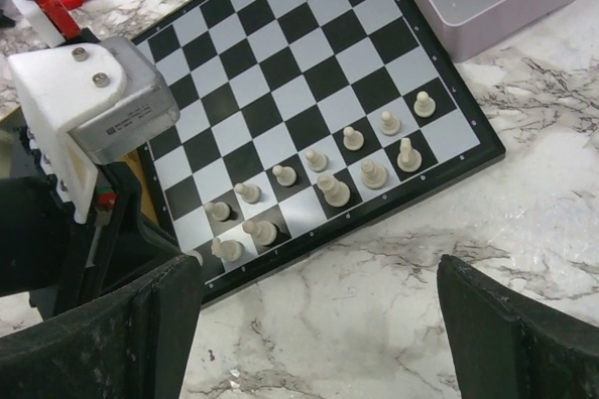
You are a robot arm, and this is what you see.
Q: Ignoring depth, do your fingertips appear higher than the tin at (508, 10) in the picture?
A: No.
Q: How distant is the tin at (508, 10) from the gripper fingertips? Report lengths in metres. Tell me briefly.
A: Distance from the fingertips to the tin at (508, 10): 0.265 meters.
